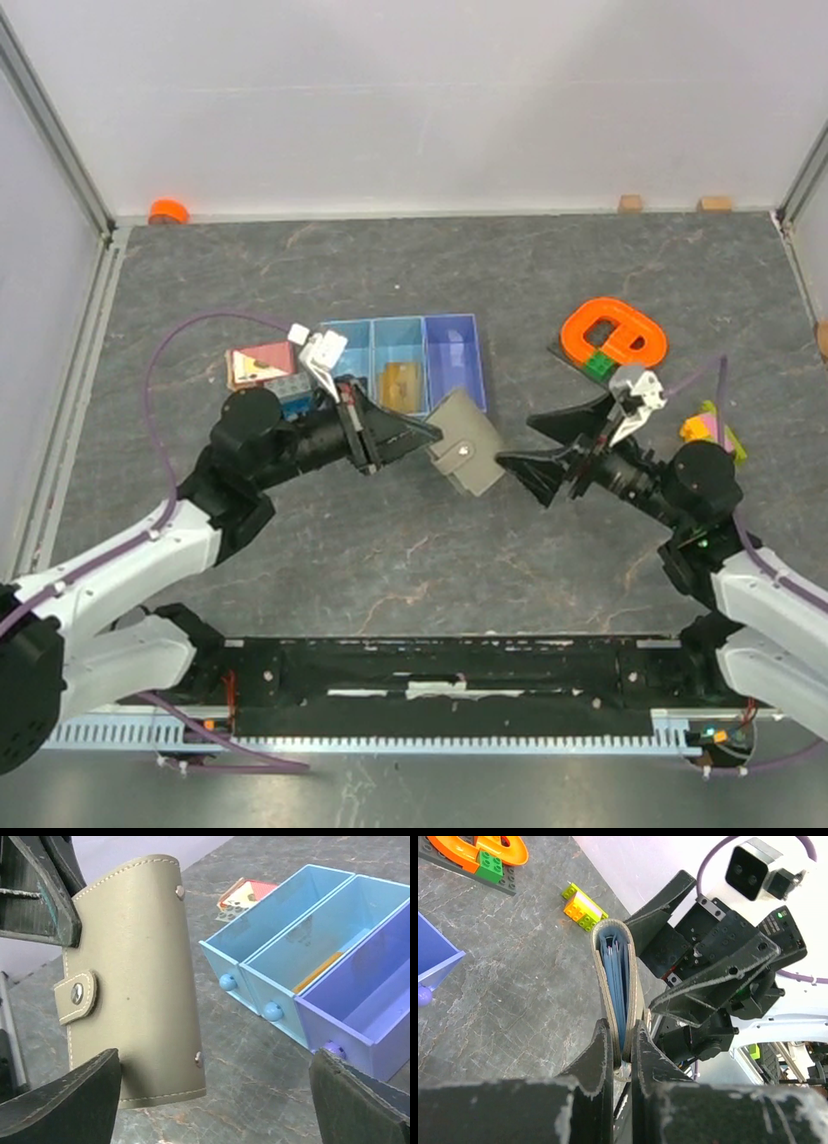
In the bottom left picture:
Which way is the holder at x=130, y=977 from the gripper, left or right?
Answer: Left, judging by the image.
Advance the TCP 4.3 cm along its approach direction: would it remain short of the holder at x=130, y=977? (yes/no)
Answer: no
